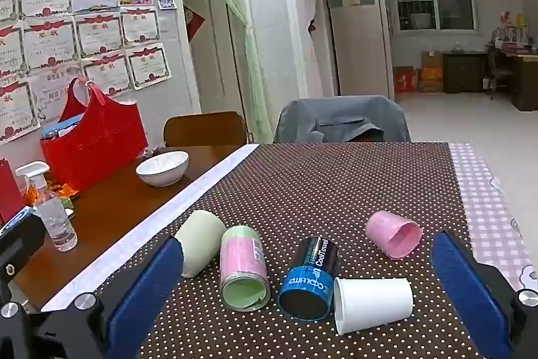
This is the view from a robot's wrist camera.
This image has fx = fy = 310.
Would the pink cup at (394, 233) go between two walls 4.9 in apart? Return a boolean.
True
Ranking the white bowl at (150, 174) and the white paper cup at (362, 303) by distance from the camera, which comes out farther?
The white bowl
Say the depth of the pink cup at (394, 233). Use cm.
43.7 cm
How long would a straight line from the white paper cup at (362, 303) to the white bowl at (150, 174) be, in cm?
69.1 cm
